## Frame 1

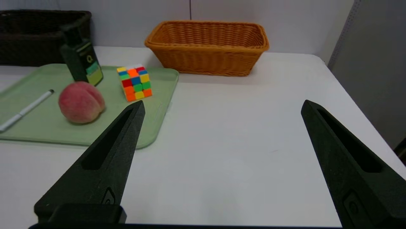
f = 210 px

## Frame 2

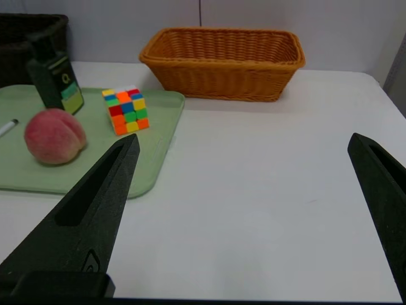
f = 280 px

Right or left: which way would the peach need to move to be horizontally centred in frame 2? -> right
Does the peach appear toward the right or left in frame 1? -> left
